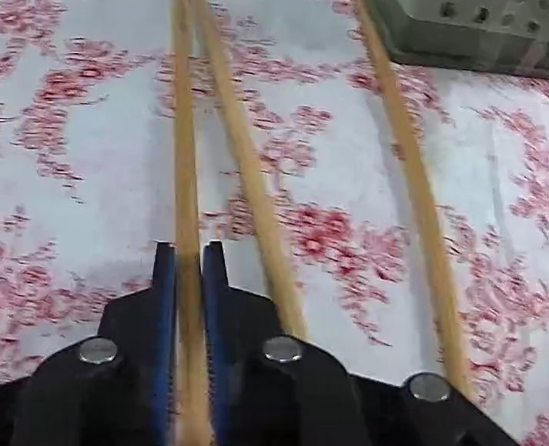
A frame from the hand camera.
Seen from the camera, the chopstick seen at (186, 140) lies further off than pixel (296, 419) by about 8.5 cm.
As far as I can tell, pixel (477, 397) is 13.3 cm from the camera.
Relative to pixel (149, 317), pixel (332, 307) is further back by 4.6 cm.
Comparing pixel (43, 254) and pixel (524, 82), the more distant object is pixel (524, 82).
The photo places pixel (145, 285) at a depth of 13.0 cm.
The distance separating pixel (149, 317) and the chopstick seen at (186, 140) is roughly 8.0 cm.
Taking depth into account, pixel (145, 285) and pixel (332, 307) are 5.4 cm apart.
